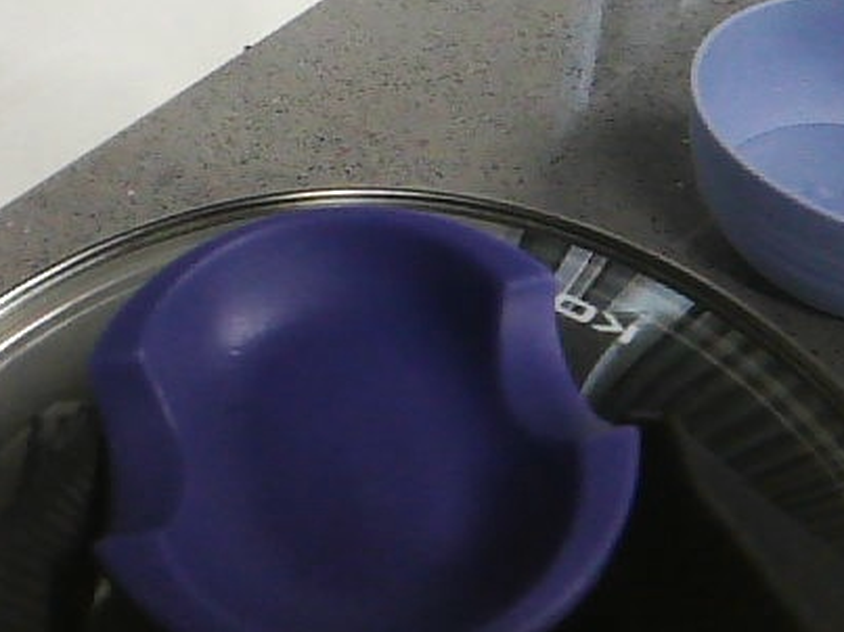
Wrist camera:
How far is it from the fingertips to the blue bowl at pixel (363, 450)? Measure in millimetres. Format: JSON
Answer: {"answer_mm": 4}
